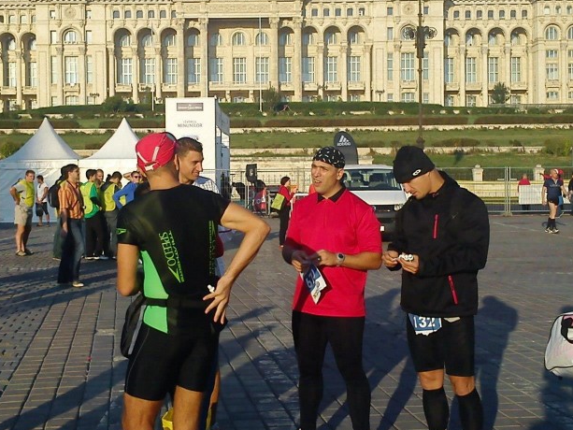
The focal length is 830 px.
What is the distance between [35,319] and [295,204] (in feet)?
16.5

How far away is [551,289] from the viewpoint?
12083 millimetres

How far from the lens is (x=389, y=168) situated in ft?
72.8

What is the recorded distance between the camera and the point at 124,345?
3878mm

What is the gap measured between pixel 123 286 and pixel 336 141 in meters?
26.4

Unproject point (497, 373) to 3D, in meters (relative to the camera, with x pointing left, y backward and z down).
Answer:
(-1.75, -7.13, 1.31)

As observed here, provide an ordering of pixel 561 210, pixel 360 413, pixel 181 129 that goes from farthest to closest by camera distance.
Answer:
pixel 561 210 → pixel 181 129 → pixel 360 413

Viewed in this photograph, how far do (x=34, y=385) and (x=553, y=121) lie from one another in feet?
190

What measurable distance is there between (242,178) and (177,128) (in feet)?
60.8

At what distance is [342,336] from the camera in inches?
189

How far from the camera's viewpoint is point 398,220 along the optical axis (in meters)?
4.84

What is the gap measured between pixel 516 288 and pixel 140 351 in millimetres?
9404

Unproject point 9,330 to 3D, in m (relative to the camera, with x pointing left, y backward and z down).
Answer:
(2.98, -8.88, 1.25)

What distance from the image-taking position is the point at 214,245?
3.79 m

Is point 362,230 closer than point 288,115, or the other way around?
point 362,230

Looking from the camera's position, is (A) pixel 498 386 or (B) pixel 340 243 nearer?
(B) pixel 340 243

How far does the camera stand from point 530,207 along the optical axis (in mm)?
30989

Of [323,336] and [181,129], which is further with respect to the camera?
[181,129]

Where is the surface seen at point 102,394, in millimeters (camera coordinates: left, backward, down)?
(1414, -6387, 1371)

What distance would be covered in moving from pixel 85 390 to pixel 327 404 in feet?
6.21

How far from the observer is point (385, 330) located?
9117 mm

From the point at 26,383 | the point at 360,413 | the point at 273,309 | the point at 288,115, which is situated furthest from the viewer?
the point at 288,115

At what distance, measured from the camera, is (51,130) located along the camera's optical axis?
1065 inches
